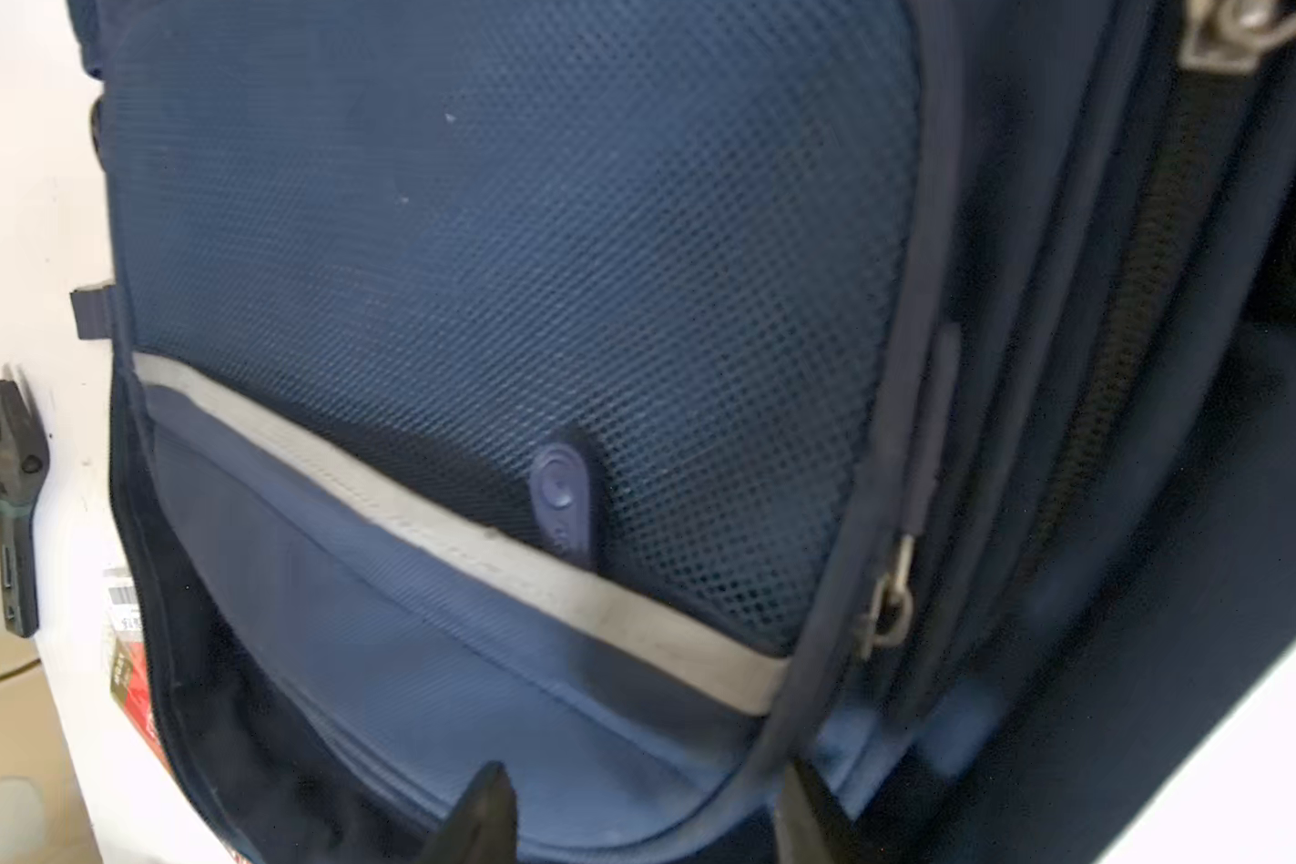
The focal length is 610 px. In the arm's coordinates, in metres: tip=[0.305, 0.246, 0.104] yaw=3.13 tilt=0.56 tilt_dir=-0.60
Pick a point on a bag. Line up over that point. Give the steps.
Bag: at (690, 272)
Where the gripper would land: (667, 753)
Error right in the image ≈ 0.004 m
Error up in the image ≈ 0.074 m
Image right, in the arm's axes = (cos(yaw), sin(yaw)) = (cos(3.13), sin(3.13)) = (-1.000, 0.012)
Image up, in the arm's axes = (-sin(yaw), cos(yaw)) = (-0.012, -1.000)
Move = error right × image right + error up × image up = 0.004 × (-1.000, 0.012) + 0.074 × (-0.012, -1.000) = (-0.005, -0.074) m
New position = tip + move = (0.305, 0.246) + (-0.005, -0.074) = (0.300, 0.172) m
Distance to move = √((-0.005)² + (-0.074)²) = 0.074 m
Lined up to begin with (within 0.02 m)? 0.074 ≥ 0.02, so no
